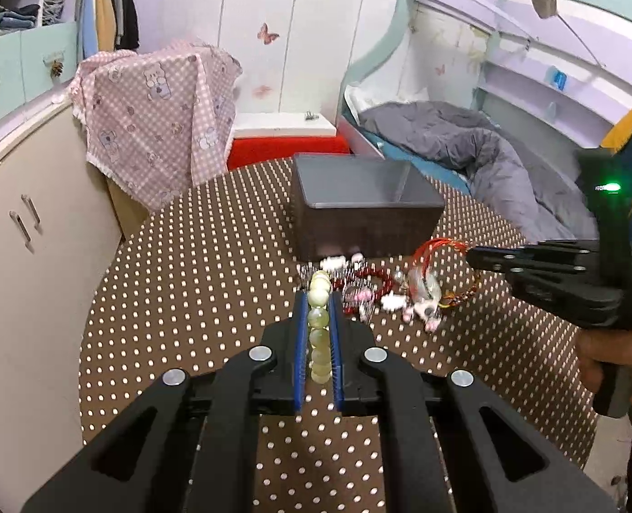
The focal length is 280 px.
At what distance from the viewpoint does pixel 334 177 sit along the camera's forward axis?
0.262m

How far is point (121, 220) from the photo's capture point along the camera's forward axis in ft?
3.264

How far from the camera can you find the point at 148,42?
36.82 inches

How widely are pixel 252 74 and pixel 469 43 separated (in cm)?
157.8

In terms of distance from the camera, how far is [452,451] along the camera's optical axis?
47 millimetres

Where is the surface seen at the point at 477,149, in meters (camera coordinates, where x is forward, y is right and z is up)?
(1.001, 0.698, 0.448)

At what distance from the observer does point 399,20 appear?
1212 millimetres

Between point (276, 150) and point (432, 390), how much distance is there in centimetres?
144.1

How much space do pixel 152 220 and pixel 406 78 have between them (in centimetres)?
188.0

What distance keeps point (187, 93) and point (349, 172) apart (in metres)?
0.766

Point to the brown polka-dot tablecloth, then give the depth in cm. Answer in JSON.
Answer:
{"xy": [202, 268], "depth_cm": 24.6}

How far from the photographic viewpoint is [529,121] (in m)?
1.327

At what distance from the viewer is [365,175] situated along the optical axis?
0.272m

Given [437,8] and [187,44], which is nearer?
[187,44]

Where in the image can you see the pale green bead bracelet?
(318,322)

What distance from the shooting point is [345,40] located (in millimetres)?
1294

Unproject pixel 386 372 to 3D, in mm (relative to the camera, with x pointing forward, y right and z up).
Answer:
(66, 18, -30)

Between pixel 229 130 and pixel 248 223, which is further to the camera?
pixel 229 130

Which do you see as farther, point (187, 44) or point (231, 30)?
point (231, 30)
